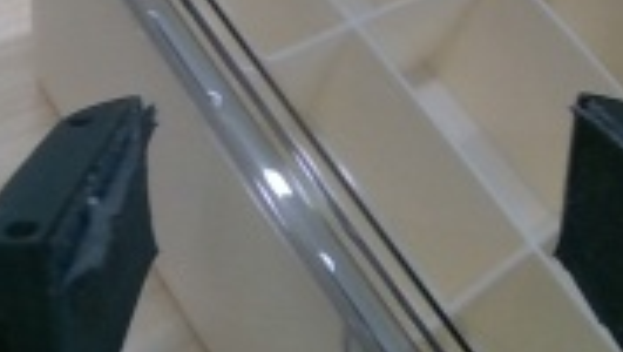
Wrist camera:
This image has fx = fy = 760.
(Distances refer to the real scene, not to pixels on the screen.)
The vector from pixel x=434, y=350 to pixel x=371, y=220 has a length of 0.020 metres.
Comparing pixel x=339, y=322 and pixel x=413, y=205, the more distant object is pixel x=413, y=205.
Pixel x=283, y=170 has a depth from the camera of 0.114 metres.
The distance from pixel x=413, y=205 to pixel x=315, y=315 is 0.067 metres.
